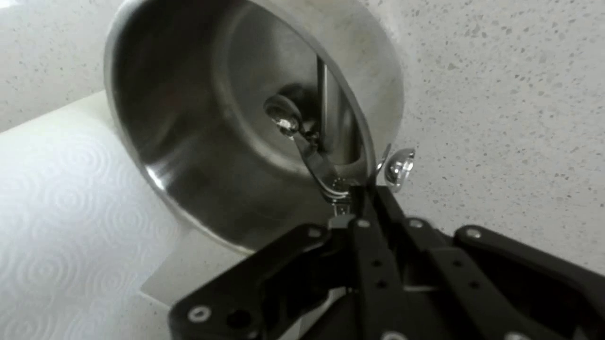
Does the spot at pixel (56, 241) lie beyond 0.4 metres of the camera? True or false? False.
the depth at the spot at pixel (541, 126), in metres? 0.251 metres.
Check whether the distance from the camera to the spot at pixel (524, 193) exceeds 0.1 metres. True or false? True.
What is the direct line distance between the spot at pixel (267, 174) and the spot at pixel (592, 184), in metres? 0.250 metres.
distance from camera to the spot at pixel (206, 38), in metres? 0.245 metres.
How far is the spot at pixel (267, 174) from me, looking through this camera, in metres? 0.288 metres.
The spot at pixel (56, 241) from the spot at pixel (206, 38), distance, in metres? 0.157 metres.
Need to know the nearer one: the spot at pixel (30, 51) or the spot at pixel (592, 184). The spot at pixel (592, 184).
